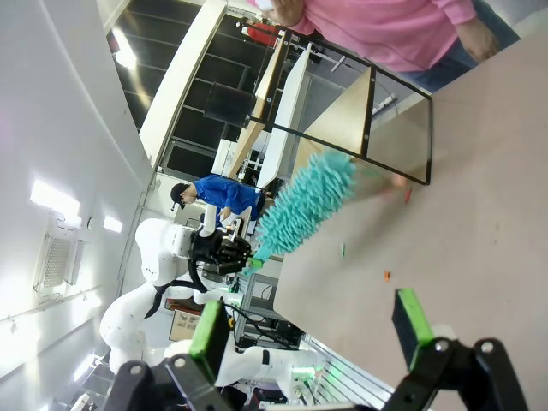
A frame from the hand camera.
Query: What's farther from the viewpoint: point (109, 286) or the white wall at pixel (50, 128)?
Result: point (109, 286)
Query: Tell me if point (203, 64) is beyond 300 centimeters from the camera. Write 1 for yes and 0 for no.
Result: 1
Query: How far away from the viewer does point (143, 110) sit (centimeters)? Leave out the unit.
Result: 521.9
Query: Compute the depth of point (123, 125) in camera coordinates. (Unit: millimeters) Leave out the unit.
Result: 3536
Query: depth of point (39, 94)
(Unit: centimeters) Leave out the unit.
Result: 165.7
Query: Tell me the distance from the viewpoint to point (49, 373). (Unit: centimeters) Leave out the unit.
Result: 276.7
